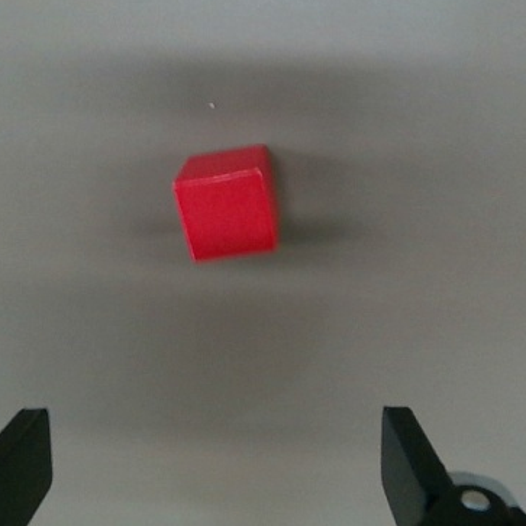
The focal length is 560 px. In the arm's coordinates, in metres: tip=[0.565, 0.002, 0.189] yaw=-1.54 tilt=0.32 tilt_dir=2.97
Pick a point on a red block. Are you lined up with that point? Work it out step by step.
Red block: at (223, 190)
Spot straight below the gripper: (249, 215)
Error right in the image ≈ -0.014 m
Error up in the image ≈ 0.014 m
Image right, in the arm's axes = (cos(yaw), sin(yaw)) = (cos(-1.54), sin(-1.54)) = (0.031, -1.000)
Image up, in the arm's axes = (-sin(yaw), cos(yaw)) = (1.000, 0.031)
Move = error right · image right + error up · image up = -0.014 · (0.031, -1.000) + 0.014 · (1.000, 0.031) = (0.014, 0.014) m
New position = tip + move = (0.565, 0.002) + (0.014, 0.014) = (0.579, 0.016) m
Distance to move = √(0.014² + 0.014²) = 0.01980 m
Lined up (within 0.02 m)? 0.01980 < 0.02, so yes
